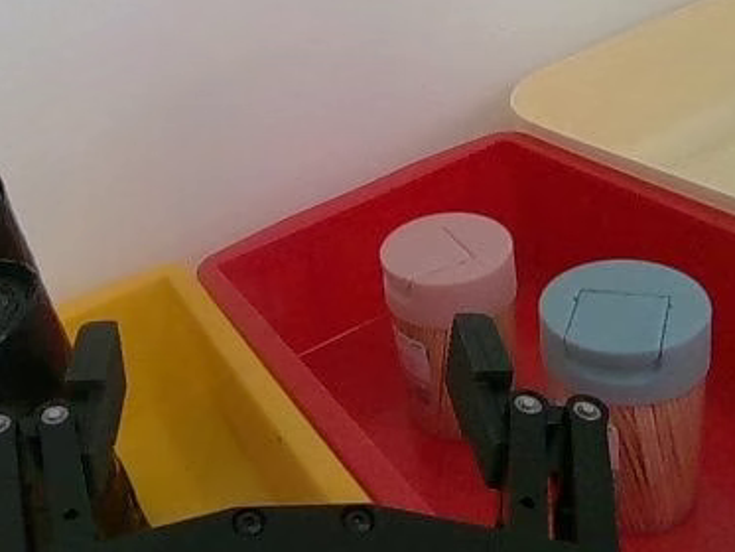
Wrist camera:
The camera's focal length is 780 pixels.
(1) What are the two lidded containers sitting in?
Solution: They are sitting in a red plastic bin.
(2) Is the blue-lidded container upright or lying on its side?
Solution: Upright
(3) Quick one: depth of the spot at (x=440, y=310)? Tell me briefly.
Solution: Roughly 300 mm from the viewpoint.
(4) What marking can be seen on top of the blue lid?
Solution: There is a dark, roughly square outline on it, like the edge of a flap.
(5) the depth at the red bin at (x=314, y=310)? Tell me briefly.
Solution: Close to 402 mm.
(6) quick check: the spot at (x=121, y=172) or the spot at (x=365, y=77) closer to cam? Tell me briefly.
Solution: That would be the spot at (x=121, y=172).
